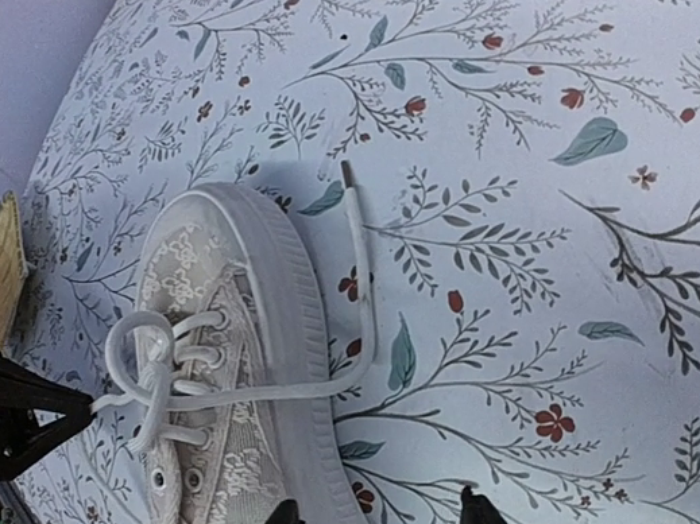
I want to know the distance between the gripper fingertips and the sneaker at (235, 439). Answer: About 7.4 centimetres.
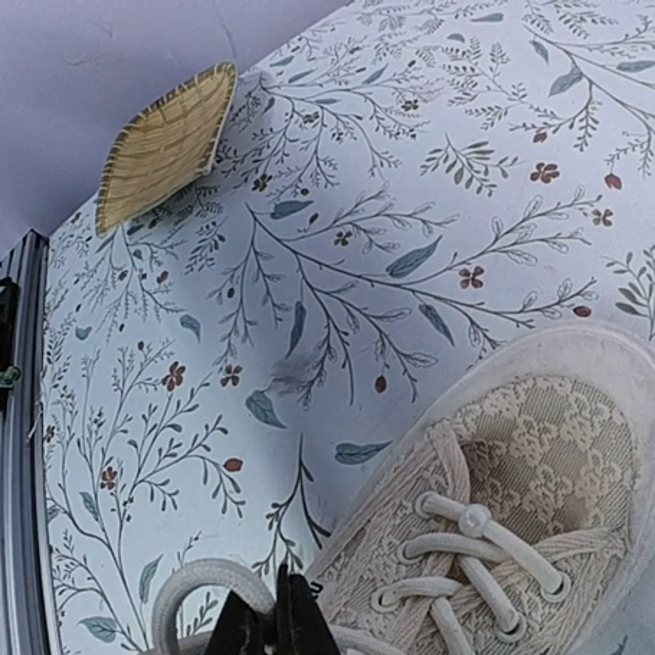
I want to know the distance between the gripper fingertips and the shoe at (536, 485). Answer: About 9.2 centimetres.
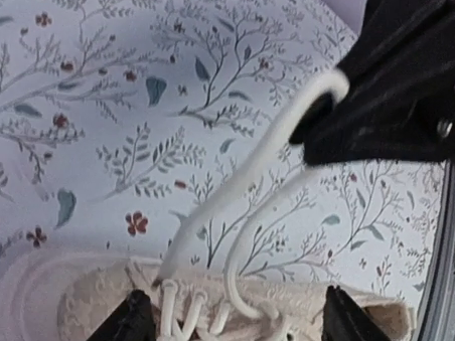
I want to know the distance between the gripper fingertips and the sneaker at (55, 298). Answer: About 9.7 centimetres.
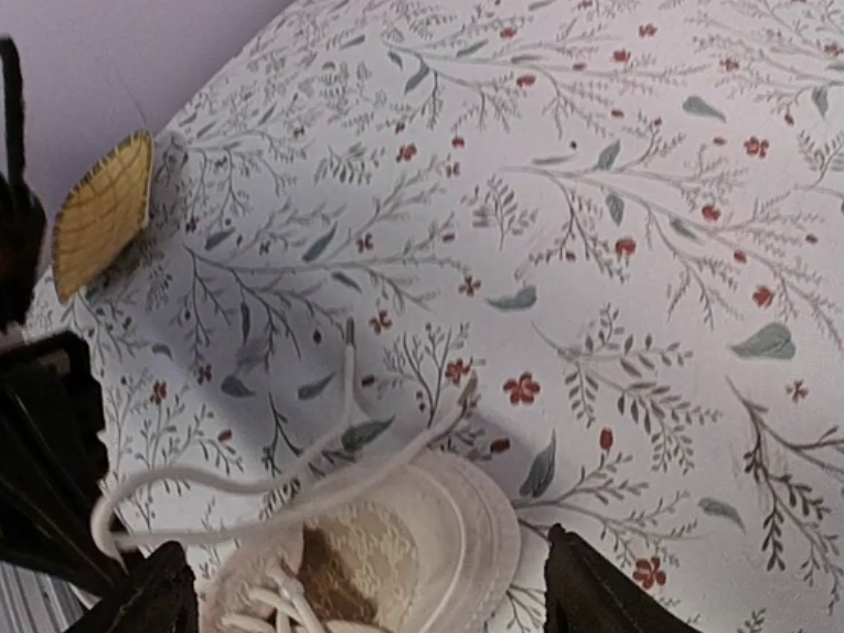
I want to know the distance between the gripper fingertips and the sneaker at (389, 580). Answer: About 10.0 centimetres.
